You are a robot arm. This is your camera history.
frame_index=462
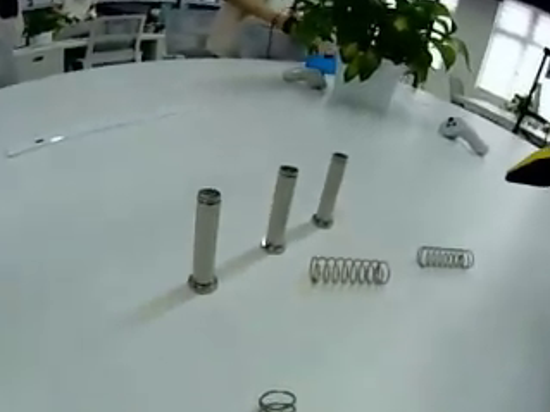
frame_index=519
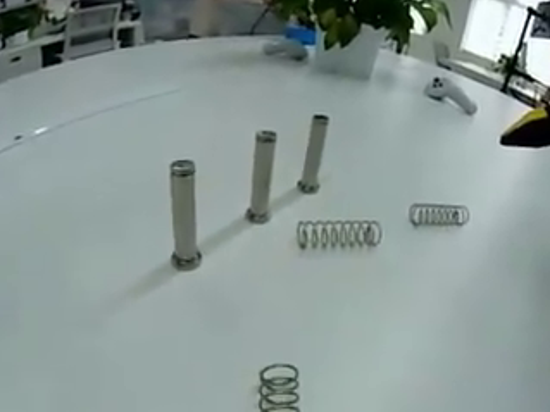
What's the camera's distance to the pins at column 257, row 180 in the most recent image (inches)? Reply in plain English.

From where the picture was taken, the pins at column 257, row 180 in the most recent image is about 8.7 in away.

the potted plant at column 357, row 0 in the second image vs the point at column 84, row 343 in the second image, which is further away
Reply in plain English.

Seen from the camera, of the potted plant at column 357, row 0 in the second image and the point at column 84, row 343 in the second image the further one is the potted plant at column 357, row 0 in the second image.

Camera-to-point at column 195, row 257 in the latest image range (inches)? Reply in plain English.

In camera coordinates, the point at column 195, row 257 in the latest image has a depth of 7.6 in.

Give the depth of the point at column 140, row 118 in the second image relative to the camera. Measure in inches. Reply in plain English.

The distance from the camera to the point at column 140, row 118 in the second image is 15.9 in.

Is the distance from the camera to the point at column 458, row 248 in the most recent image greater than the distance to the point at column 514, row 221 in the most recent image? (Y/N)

N

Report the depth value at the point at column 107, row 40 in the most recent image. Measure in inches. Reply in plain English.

Along the camera's viewing axis, the point at column 107, row 40 in the most recent image is 103.4 in out.

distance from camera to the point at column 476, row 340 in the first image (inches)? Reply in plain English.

The distance between the lens and the point at column 476, row 340 in the first image is 7.8 in.

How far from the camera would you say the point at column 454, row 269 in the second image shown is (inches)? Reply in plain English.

In camera coordinates, the point at column 454, row 269 in the second image shown has a depth of 8.6 in.

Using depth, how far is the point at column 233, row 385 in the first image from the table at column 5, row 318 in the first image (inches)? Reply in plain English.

The direct distance between the point at column 233, row 385 in the first image and the table at column 5, row 318 in the first image works out to 5.2 in.

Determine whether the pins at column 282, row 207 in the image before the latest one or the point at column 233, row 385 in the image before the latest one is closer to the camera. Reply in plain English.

Of the pins at column 282, row 207 in the image before the latest one and the point at column 233, row 385 in the image before the latest one, the shallower in depth is the point at column 233, row 385 in the image before the latest one.

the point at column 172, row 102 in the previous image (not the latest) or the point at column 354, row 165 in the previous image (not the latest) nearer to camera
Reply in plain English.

Comparing the point at column 172, row 102 in the previous image (not the latest) with the point at column 354, row 165 in the previous image (not the latest), the nearer to the camera is the point at column 354, row 165 in the previous image (not the latest).

